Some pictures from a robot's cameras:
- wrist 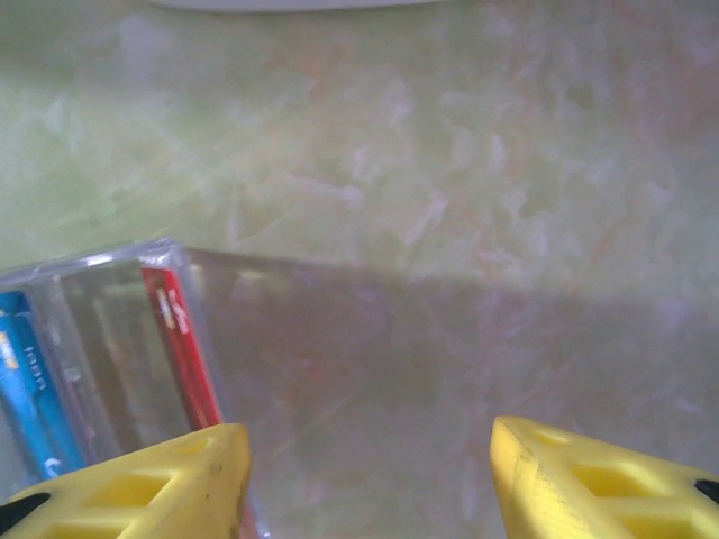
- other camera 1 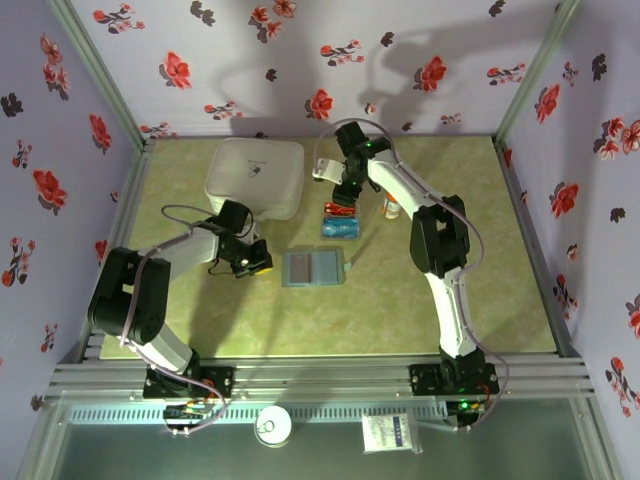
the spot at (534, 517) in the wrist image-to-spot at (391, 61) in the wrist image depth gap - 9 cm
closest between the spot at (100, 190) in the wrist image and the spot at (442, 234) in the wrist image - The spot at (100, 190) in the wrist image
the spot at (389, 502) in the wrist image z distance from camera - 18 cm
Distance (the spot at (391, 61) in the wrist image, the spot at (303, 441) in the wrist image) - 15 cm
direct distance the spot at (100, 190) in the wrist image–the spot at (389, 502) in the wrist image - 17 cm
